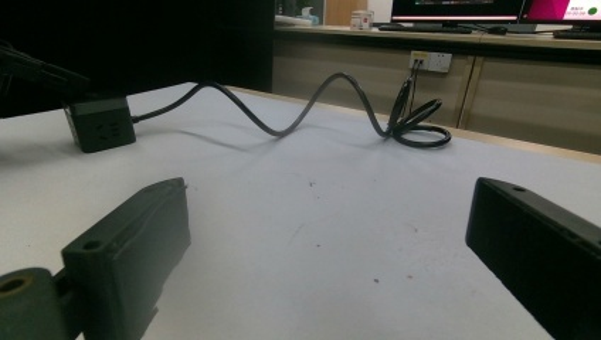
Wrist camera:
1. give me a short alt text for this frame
Open black gripper jaws above a white table with a coiled black cable behind.
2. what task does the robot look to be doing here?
unclear, open gripper over bare tabletop
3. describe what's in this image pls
Two dark gripper fingers reach over a pale, slightly marked tabletop, with a small black box and its wavy black cord toward the back and office desks with screens beyond.
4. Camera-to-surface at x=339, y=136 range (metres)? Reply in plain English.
Close to 0.403 metres.
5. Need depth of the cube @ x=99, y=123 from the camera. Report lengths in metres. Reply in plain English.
Around 0.345 metres.
